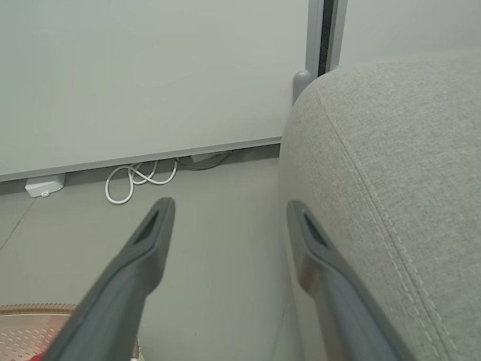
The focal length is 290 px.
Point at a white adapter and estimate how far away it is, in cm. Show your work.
Location: (43, 185)
Edge pixels: (25, 189), (63, 183)
Size in the image = sqrt((63 - 25)^2 + (189 - 183)^2) = 38 px
Actual size: about 9.8 cm
Distance = focal length * actual size / size in the image = 290 * 9.8 / 38 = 74.8 cm
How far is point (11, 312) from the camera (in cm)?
36.1
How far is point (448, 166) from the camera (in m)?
0.183
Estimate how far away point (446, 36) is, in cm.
57.4
